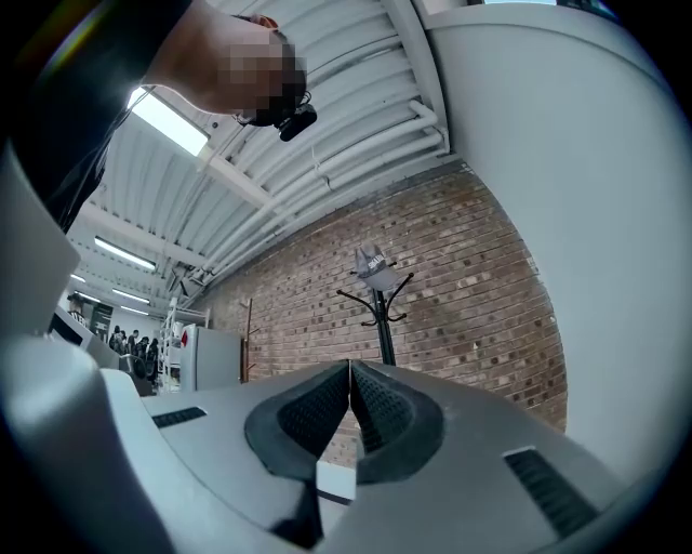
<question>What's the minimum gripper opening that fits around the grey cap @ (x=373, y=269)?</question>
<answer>~11.9 cm.</answer>
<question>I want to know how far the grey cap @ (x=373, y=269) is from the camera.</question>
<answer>~64.6 cm.</answer>
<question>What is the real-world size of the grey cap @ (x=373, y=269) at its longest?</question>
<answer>~21.2 cm.</answer>
